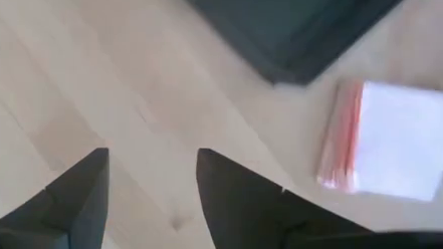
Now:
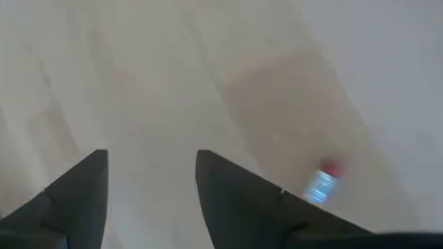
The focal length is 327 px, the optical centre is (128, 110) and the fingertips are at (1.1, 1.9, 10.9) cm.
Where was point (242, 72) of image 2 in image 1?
[40, 126]
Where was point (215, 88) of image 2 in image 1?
[27, 138]
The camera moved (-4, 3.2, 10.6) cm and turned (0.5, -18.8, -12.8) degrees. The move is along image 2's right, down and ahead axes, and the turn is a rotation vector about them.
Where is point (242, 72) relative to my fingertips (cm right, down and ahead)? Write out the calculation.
Match in image 1: (40, 126)
Lens distortion: small
Corrected for the turn = (40, 126) rotated by (-0.5, 18.8, 12.8) degrees = (147, 121)
Parallax in x = 147 − 242 = -95 px
Pixels from centre = 147 − 128 = 19 px
Depth = (focal length × move right − pixels from centre × move ahead) / parallax = (327 × (-4) − 19 × 10.6) / (-95) = (-1308 − 201.4) / (-95) = -1509.4 / (-95) = 15.9 cm
Right of the camera = (x − centre x) × depth / focal length = (242 − 128) × 15.9 / 327 = 5.5 cm
Down from the camera = (y − centre y) × depth / focal length = (72 − 110) × 15.9 / 327 = -1.8 cm
From the fingertips = (right, down, depth) − fingertips = (5.5, -1.8, 15.9) − (1.1, 1.9, 10.9) = (4.4, -3.7, 5.0) cm
Between the fingers? no
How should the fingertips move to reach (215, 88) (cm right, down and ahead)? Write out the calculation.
Match in image 1: (27, 138)
Lens distortion: small
Corrected for the turn = (27, 138) rotated by (-0.5, 18.8, 12.8) degrees = (133, 129)
Parallax in x = 133 − 215 = -82 px
Pixels from centre = 133 − 128 = 5 px
Depth = (focal length × move right − pixels from centre × move ahead) / parallax = (327 × (-4) − 5 × 10.6) / (-82) = (-1308 − 53) / (-82) = -1361 / (-82) = 16.6 cm
Right of the camera = (x − centre x) × depth / focal length = (215 − 128) × 16.6 / 327 = 4.4 cm
Down from the camera = (y − centre y) × depth / focal length = (88 − 110) × 16.6 / 327 = -1.1 cm
From the fingertips = (right, down, depth) − fingertips = (4.4, -1.1, 16.6) − (1.1, 1.9, 10.9) = (3.3, -3.0, 5.7) cm
Between the fingers? no
